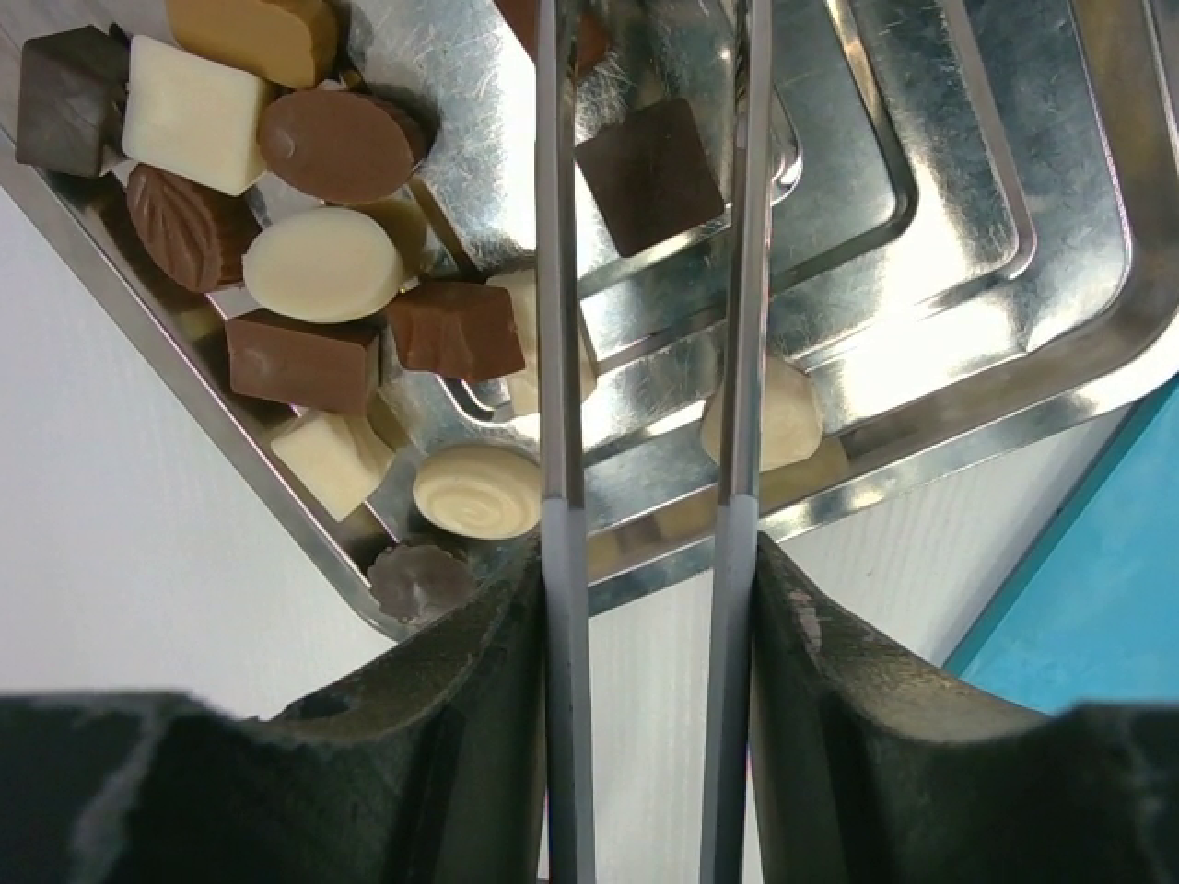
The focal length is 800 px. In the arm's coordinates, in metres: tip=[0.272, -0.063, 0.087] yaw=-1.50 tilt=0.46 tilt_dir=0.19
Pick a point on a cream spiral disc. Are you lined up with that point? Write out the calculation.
Cream spiral disc: at (478, 483)
Spot straight below the gripper: (668, 397)
Offset right in the picture ≈ -0.053 m
Offset up in the picture ≈ -0.021 m
Picture right, in the arm's axes = (cos(yaw), sin(yaw)) = (cos(-1.50), sin(-1.50)) = (0.071, -0.997)
Picture up, in the arm's axes = (-sin(yaw), cos(yaw)) = (0.997, 0.071)
Move = offset right × picture right + offset up × picture up = -0.053 × (0.071, -0.997) + (-0.021) × (0.997, 0.071) = (-0.025, 0.051) m
Target = tip + move = (0.272, -0.063) + (-0.025, 0.051) = (0.247, -0.012) m
Length of the move = √((-0.025)² + 0.051²) = 0.057 m
Lined up (within 0.02 m)? 0.057 ≥ 0.02, so no
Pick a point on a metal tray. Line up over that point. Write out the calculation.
Metal tray: at (1008, 225)
Spot straight below the gripper: (668, 397)
Offset right in the picture ≈ 0.084 m
Offset up in the picture ≈ 0.047 m
Picture right, in the arm's axes = (cos(yaw), sin(yaw)) = (cos(-1.50), sin(-1.50)) = (0.071, -0.997)
Picture up, in the arm's axes = (-sin(yaw), cos(yaw)) = (0.997, 0.071)
Move = offset right × picture right + offset up × picture up = 0.084 × (0.071, -0.997) + 0.047 × (0.997, 0.071) = (0.053, -0.080) m
Target = tip + move = (0.272, -0.063) + (0.053, -0.080) = (0.325, -0.143) m
Length of the move = √(0.053² + (-0.080)²) = 0.096 m
Lined up before moving (within 0.02 m)? 0.096 ≥ 0.02, so no
